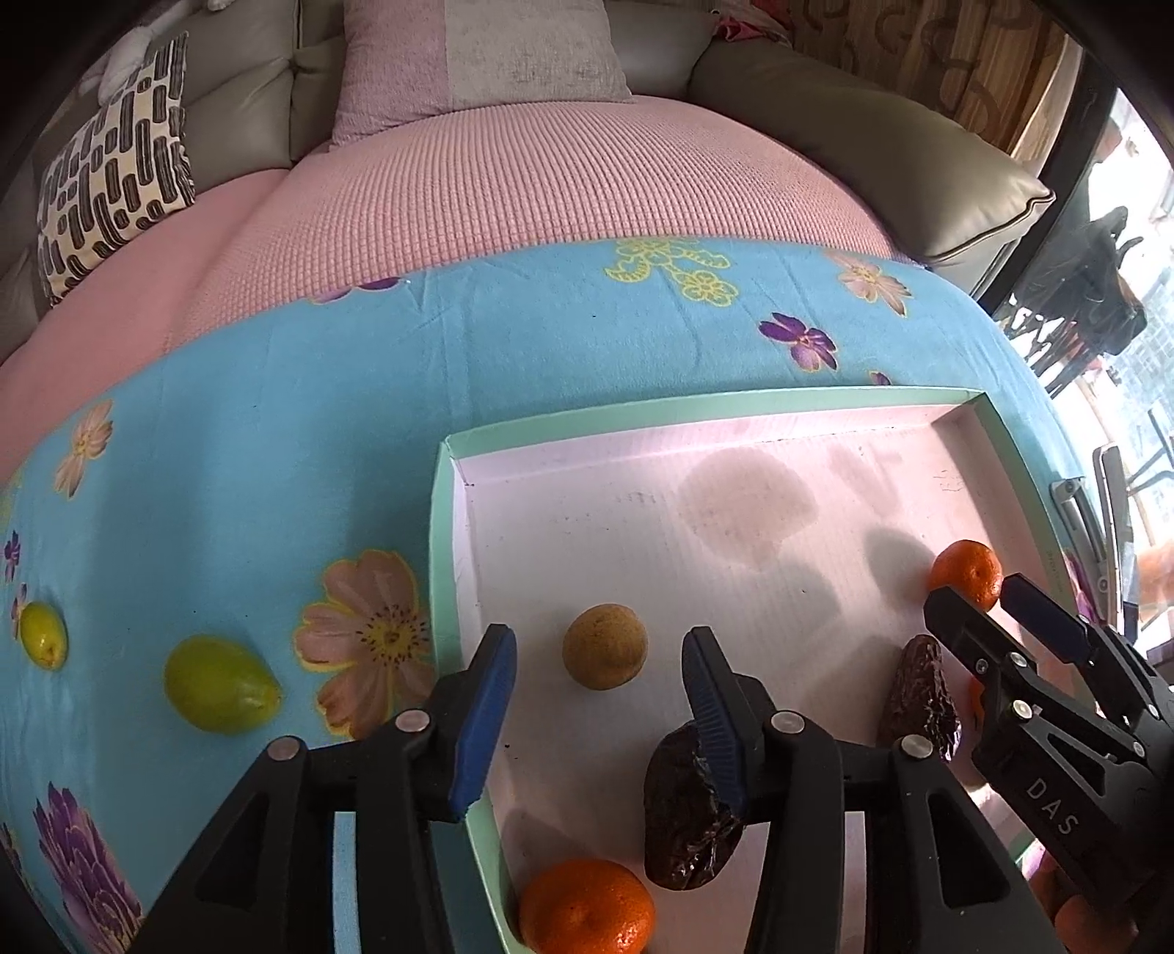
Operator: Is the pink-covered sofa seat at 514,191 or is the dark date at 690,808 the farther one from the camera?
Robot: The pink-covered sofa seat is deeper.
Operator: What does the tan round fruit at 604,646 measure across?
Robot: Just about 2.6 cm.
